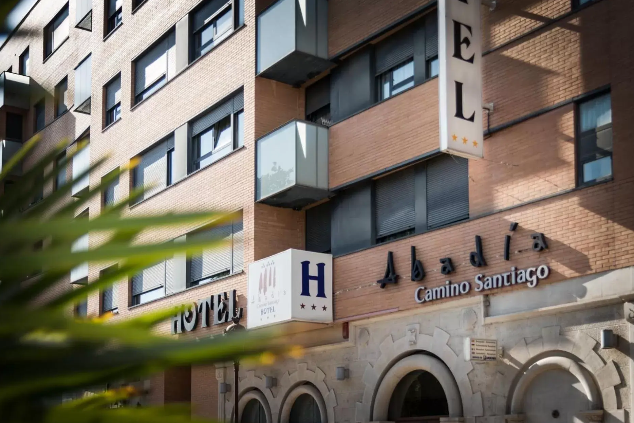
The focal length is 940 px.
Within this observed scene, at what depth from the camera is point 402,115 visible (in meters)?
16.6

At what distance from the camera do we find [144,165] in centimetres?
2544

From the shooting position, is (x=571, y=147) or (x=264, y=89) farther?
(x=264, y=89)

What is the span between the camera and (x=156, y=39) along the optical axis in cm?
2538

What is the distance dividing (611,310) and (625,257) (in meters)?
0.78

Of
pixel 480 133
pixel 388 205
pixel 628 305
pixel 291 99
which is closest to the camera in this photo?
pixel 628 305

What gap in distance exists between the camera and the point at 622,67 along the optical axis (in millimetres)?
12679

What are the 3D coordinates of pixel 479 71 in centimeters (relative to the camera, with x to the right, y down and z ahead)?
(250, -216, 1449)

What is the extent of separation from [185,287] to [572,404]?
12231mm

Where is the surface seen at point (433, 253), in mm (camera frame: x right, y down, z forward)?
(1932, 687, 15537)

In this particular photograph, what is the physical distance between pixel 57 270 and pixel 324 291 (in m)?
17.2

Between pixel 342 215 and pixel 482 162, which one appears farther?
pixel 342 215

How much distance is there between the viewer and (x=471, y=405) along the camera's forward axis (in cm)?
1451

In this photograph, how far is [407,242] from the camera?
16.2 meters

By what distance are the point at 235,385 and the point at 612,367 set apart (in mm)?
7423

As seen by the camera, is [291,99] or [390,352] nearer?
[390,352]

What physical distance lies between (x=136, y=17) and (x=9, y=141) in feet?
42.3

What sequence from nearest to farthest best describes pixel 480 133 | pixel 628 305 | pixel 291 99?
pixel 628 305 < pixel 480 133 < pixel 291 99

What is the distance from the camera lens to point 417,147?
16184 mm

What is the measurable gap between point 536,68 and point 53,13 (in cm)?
1475

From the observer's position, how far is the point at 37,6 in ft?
4.52

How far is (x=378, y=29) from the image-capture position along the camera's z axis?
17.5 metres

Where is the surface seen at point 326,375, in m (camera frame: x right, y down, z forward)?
(0.18, 3.16, 18.13)
